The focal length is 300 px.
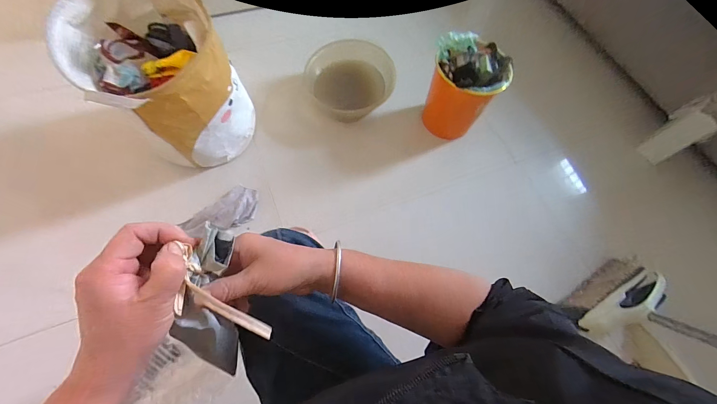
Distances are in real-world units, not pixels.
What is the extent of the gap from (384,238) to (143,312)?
26.03 inches

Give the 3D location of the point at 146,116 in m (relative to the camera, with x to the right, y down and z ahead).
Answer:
(-0.459, -0.185, 0.656)

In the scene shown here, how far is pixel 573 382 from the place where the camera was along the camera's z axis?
0.494 feet

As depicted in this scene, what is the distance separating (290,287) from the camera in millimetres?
287

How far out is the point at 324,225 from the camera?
2.807 feet

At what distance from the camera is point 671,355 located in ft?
2.304

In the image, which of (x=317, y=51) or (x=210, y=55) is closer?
(x=210, y=55)

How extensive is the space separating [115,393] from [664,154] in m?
1.696

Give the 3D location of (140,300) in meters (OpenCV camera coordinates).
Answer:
(-0.159, 0.071, 0.221)

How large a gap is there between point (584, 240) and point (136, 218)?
1.298 meters

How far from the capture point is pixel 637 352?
2.465 feet

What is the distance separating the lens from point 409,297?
306mm

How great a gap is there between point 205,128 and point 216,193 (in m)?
0.249

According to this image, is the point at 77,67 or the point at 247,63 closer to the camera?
the point at 77,67

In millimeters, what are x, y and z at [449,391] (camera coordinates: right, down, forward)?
(45, 94, 150)

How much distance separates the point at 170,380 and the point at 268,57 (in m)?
0.990

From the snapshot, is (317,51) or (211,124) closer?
(211,124)

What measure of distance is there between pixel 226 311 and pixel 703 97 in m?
1.623

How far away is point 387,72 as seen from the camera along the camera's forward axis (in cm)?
103.5

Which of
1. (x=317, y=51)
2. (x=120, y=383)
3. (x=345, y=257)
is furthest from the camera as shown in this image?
(x=317, y=51)

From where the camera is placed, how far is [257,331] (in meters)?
0.269

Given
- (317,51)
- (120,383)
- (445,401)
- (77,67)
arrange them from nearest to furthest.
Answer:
(445,401)
(120,383)
(77,67)
(317,51)

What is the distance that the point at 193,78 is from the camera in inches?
24.98
